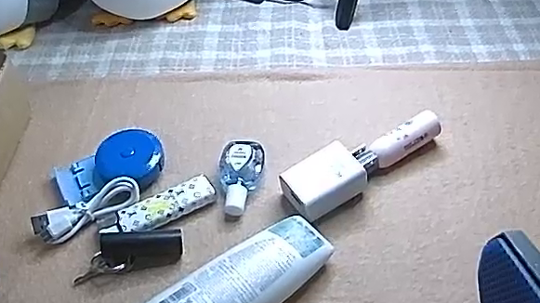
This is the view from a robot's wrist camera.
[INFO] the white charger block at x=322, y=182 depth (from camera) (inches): 14.0
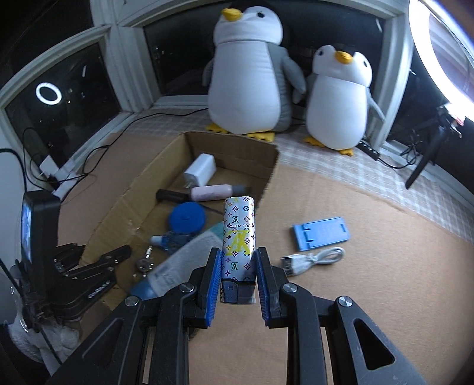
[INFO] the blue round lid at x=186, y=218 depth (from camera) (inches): 9.1
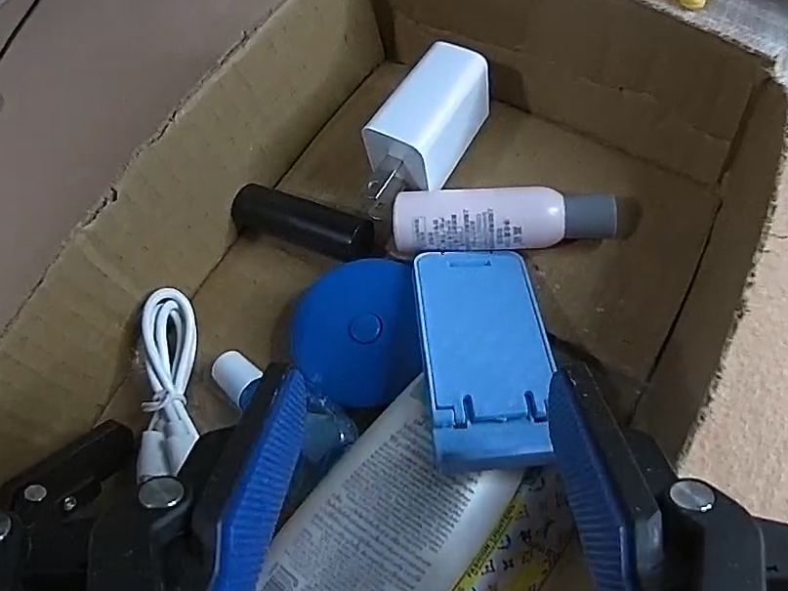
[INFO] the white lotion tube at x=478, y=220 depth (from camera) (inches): 7.4
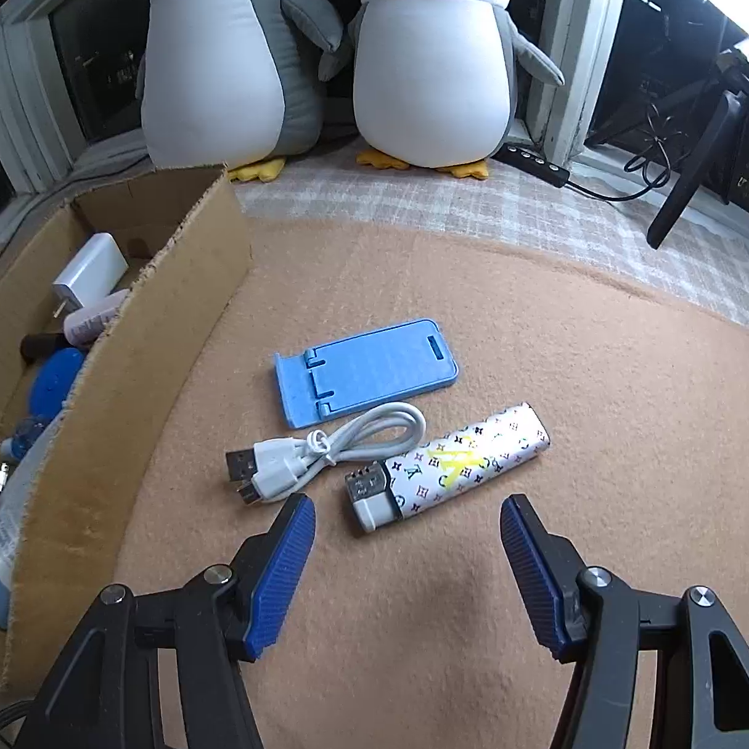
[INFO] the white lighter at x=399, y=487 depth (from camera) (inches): 5.4
